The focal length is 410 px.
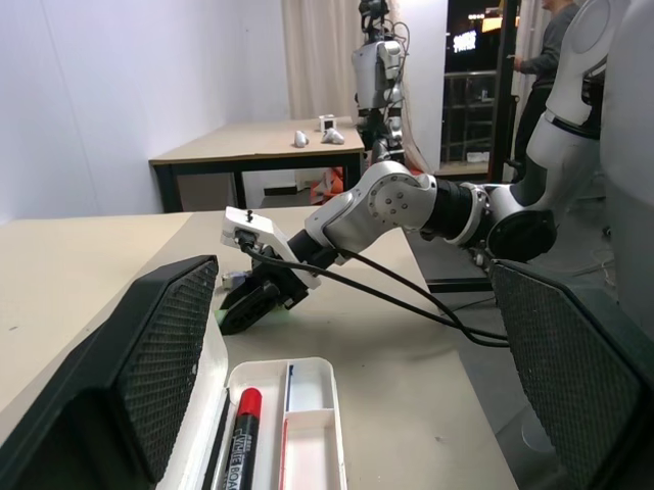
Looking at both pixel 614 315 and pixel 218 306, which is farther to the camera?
pixel 218 306

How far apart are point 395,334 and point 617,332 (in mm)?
341

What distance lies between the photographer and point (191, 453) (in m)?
0.265

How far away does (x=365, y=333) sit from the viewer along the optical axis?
0.401 m

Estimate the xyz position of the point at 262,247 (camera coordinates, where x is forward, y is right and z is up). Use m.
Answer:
(0.405, -0.065, -0.001)

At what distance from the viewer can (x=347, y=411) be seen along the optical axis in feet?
1.014

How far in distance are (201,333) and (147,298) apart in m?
0.025

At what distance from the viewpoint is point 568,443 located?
0.233ft

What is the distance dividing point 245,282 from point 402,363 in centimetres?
17.7

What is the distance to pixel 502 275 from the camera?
0.327ft

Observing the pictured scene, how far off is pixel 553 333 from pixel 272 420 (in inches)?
10.30

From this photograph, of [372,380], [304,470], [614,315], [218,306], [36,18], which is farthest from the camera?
[36,18]

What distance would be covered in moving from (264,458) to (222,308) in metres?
0.195

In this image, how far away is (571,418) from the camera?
70 mm

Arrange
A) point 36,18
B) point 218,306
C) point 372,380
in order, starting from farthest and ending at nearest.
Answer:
point 36,18 > point 218,306 > point 372,380

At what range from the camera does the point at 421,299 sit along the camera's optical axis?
44.9 centimetres

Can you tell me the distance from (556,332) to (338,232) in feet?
1.107

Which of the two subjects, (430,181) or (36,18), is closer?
(430,181)

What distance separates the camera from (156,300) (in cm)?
7.0

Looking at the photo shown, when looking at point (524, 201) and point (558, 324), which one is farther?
point (524, 201)

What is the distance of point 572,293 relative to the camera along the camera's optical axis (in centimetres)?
7.3

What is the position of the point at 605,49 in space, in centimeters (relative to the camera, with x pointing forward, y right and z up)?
(31.5, 22.0, 15.6)

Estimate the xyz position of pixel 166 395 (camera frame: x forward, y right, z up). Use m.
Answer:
(0.072, -0.029, -0.027)
